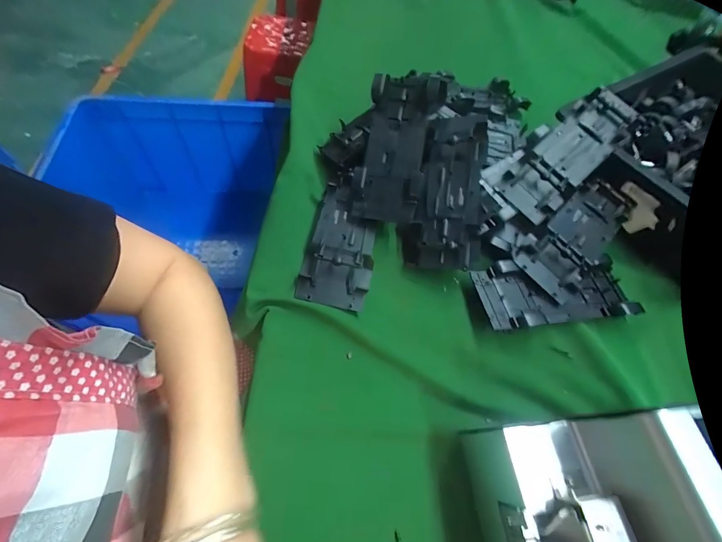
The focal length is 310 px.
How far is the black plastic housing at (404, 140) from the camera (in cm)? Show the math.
Edges: (404, 76), (373, 220)
Real size: about 17.7 cm
Size in the image = sqrt((404 - 373)^2 + (220 - 76)^2) = 147 px
Depth = focal length * real size / size in the image = 310 * 17.7 / 147 = 37.3 cm
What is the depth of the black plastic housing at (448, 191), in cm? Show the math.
Edges: (449, 117), (438, 269)
Real size: about 17.7 cm
Size in the image = sqrt((449 - 438)^2 + (269 - 117)^2) = 152 px
Depth = focal length * real size / size in the image = 310 * 17.7 / 152 = 36.1 cm
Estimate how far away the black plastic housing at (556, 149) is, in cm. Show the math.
Edges: (496, 212), (630, 109)
Real size: about 21.2 cm
Size in the image = sqrt((630 - 496)^2 + (212 - 109)^2) = 169 px
Depth = focal length * real size / size in the image = 310 * 21.2 / 169 = 38.9 cm
